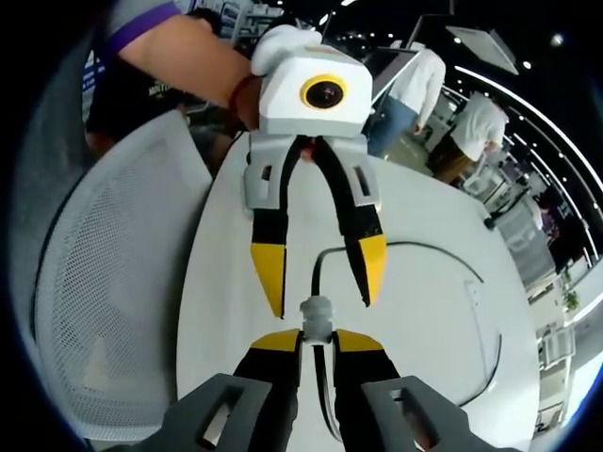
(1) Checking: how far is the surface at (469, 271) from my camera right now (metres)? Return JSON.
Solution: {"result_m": 0.405}
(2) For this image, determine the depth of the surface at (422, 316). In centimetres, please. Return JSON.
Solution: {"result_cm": 29.1}
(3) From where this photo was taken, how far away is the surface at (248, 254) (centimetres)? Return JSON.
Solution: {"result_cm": 27.9}
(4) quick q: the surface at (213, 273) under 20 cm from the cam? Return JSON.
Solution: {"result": false}
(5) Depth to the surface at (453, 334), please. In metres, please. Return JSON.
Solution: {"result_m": 0.281}
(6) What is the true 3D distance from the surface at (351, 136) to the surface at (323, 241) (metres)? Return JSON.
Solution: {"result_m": 0.213}
